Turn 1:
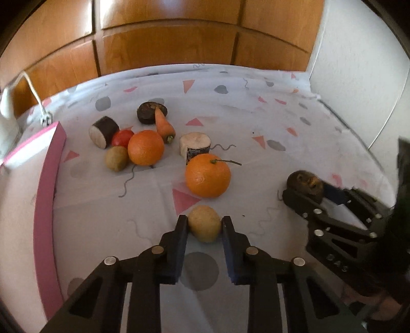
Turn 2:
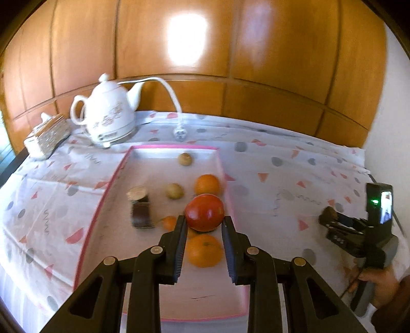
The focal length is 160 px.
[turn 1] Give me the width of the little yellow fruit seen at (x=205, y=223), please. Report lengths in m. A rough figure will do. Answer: 0.03
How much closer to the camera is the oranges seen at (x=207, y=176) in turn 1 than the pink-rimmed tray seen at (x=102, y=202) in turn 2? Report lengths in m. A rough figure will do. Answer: 0.07
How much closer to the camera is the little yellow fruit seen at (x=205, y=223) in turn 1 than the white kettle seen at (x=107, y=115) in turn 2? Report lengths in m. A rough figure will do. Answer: 0.21
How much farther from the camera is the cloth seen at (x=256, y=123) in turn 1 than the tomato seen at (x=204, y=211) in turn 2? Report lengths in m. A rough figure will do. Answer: 0.13
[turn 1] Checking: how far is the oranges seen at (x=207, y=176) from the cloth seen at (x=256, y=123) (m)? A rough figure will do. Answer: 0.16
